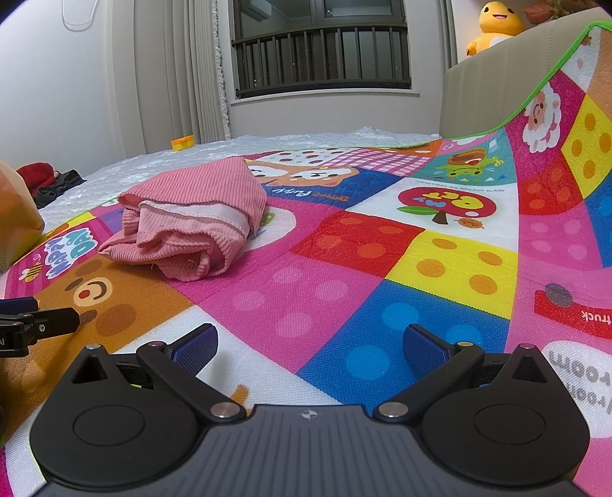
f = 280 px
Seen from the camera, of point (231,93) and point (453,239) the further one is point (231,93).
In the real scene, point (231,93) and point (502,226) are separated by 2316 mm, point to point.
The distance between the lens and point (242,383) is 134 mm.
From the viewpoint of this photo, point (502,226) is 252 mm away.
The camera sees point (528,179) at a depth of 304 mm.
The range from the camera to point (137,220) is 237 mm.
A string stretched from point (363,321) to point (242,383) would measure 78 mm.
The 3D distance between point (453,239) and point (528,179) comes to 213 mm.
